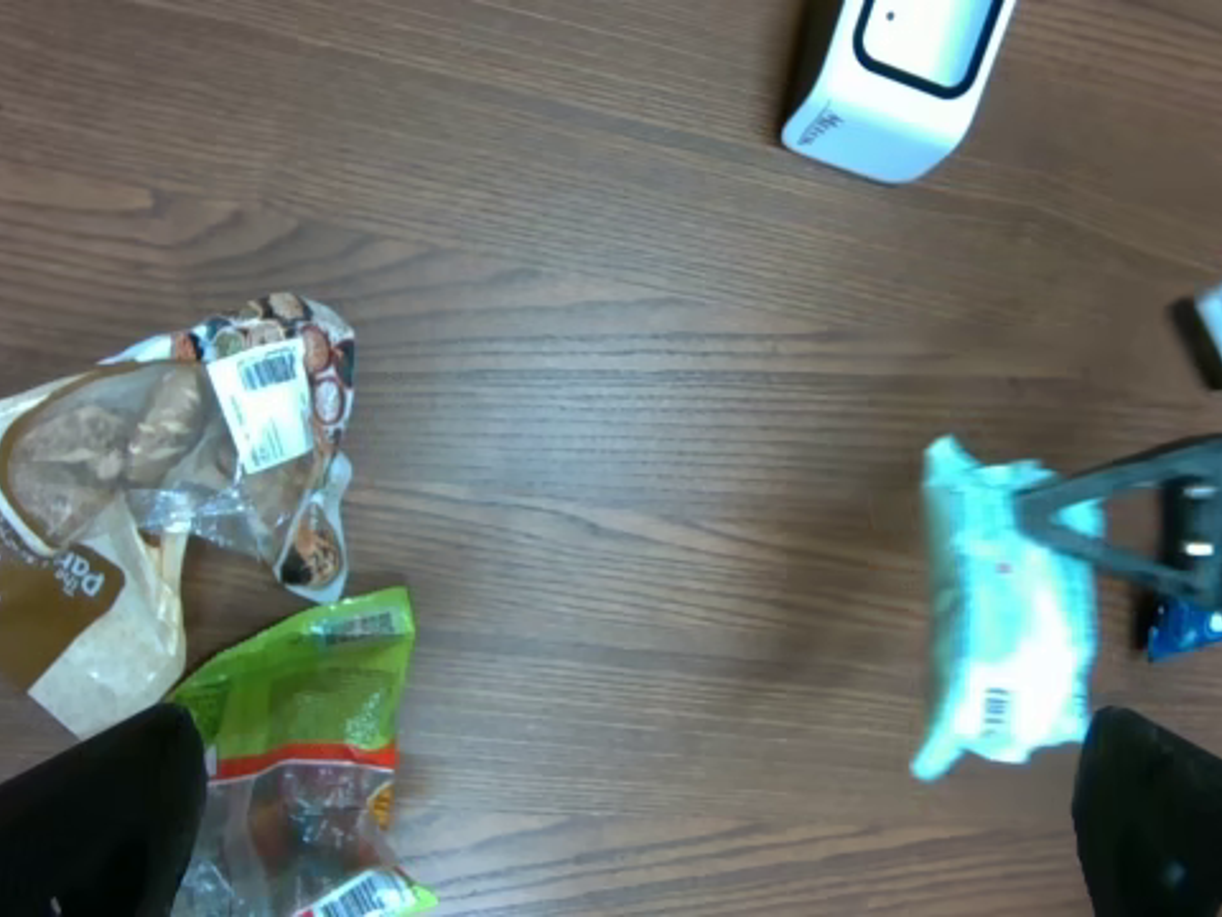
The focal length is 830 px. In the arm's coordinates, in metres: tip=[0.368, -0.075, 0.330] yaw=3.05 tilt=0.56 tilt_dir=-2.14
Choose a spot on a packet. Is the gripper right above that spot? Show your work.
Packet: pixel (1017, 602)
Going straight down, the gripper lands at: (438, 548)
Offset right in the image ≈ 0.208 m
Offset up in the image ≈ -0.012 m
Image right, in the arm's axes = (cos(yaw), sin(yaw)) = (cos(3.05), sin(3.05)) = (-0.996, 0.091)
Image up, in the arm's axes = (-sin(yaw), cos(yaw)) = (-0.091, -0.996)
Move = offset right × image right + offset up × image up = 0.208 × (-0.996, 0.091) + (-0.012) × (-0.091, -0.996) = (-0.206, 0.031) m
Target = tip + move = (0.368, -0.075) + (-0.206, 0.031) = (0.162, -0.044) m
Length of the move = √((-0.206)² + 0.031²) = 0.208 m
Lined up (within 0.02 m)? 0.208 ≥ 0.02, so no
